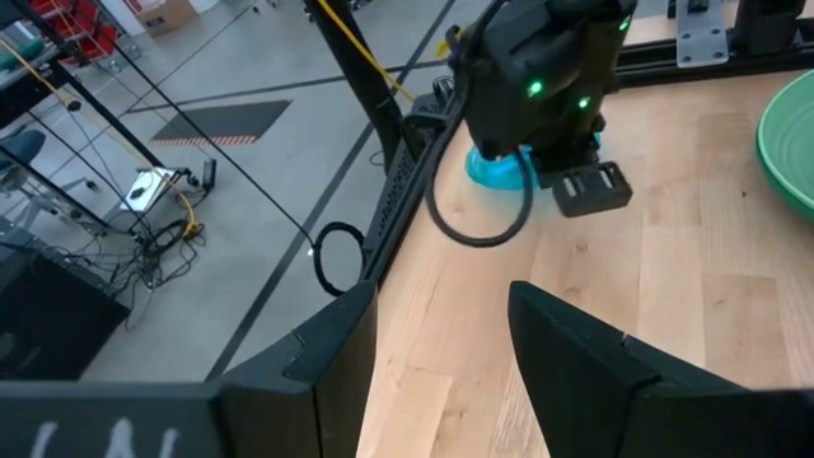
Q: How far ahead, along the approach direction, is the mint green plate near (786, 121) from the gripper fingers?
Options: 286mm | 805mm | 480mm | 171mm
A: 286mm
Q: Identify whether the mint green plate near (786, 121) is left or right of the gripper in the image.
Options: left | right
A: right
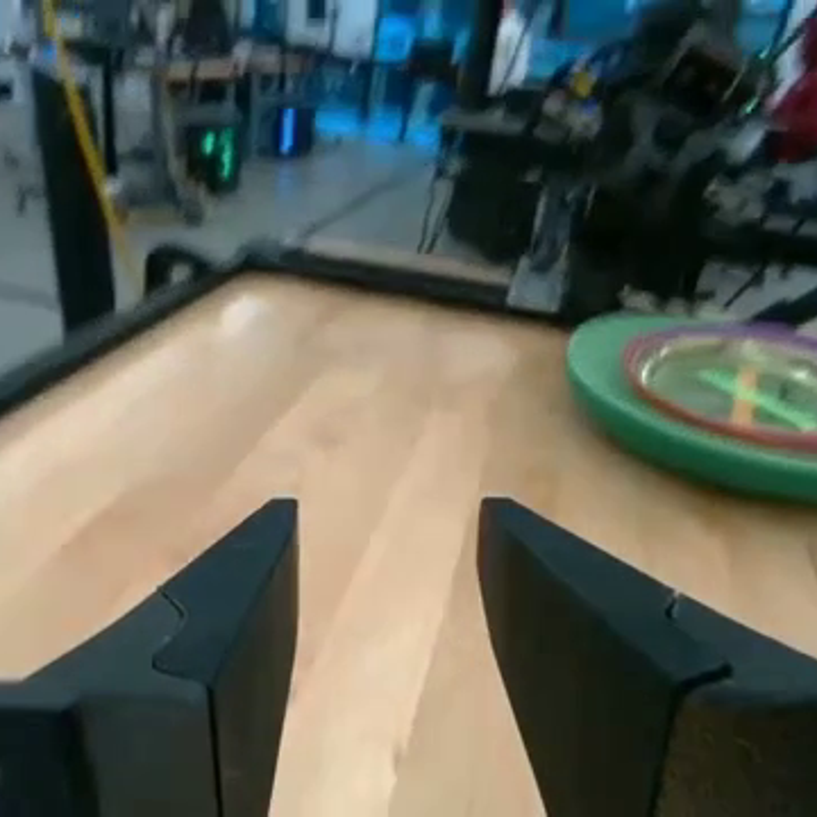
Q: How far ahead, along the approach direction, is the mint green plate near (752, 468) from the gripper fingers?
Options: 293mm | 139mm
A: 293mm
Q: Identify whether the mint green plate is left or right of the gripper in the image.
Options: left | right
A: right
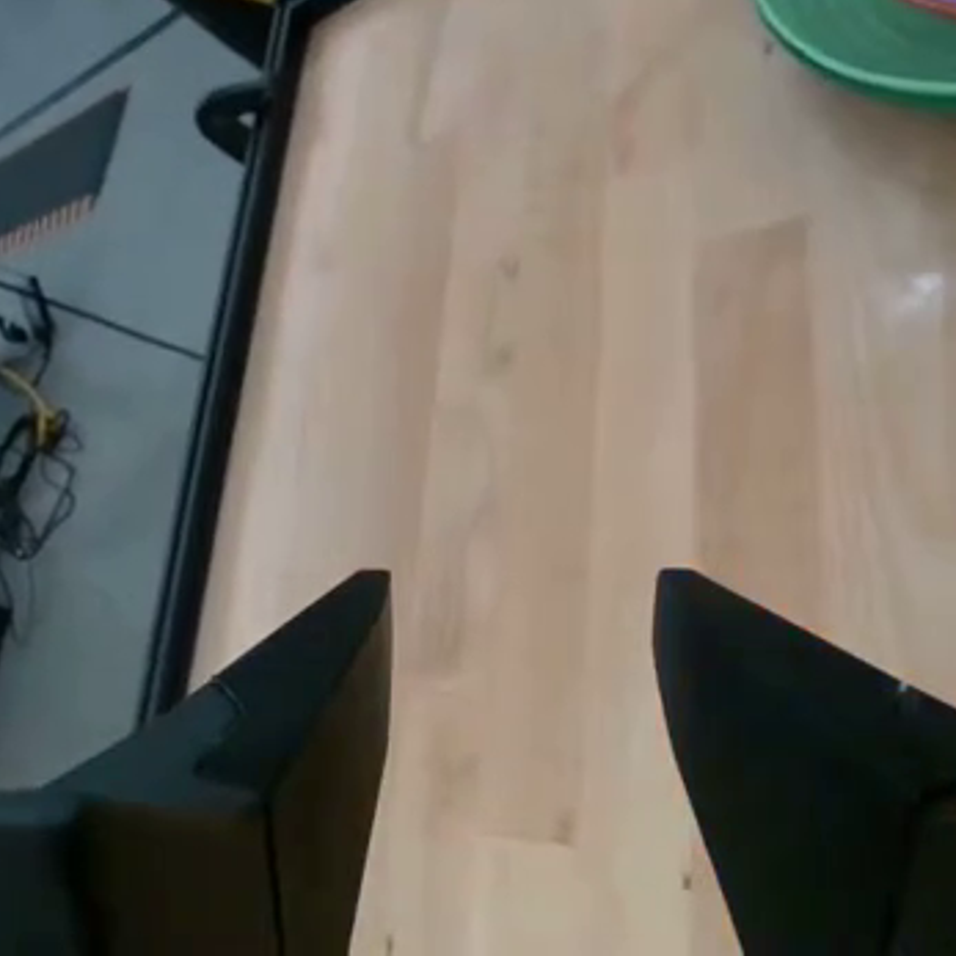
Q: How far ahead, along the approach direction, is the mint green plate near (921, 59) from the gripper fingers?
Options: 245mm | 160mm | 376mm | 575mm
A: 245mm
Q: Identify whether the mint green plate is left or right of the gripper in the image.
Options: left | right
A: right
